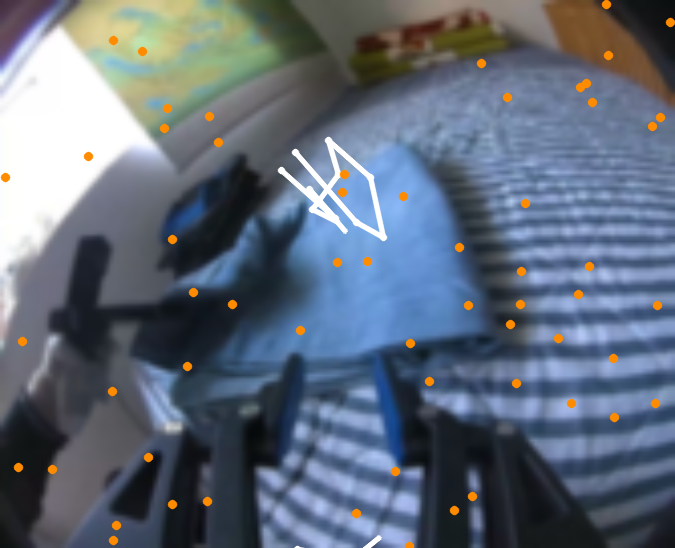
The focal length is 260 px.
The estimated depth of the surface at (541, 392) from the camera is 10.8 centimetres.
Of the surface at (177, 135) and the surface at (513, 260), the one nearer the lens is the surface at (513, 260).
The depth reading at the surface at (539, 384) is 11.1 centimetres.
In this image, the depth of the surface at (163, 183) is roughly 64.0 centimetres.
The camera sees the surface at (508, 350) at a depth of 13.5 centimetres.
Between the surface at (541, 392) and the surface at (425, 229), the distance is 13.1 centimetres.
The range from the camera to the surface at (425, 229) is 16.8 centimetres.
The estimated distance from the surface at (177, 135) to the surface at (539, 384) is 100.5 centimetres.
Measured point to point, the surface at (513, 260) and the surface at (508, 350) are 7.4 centimetres apart.
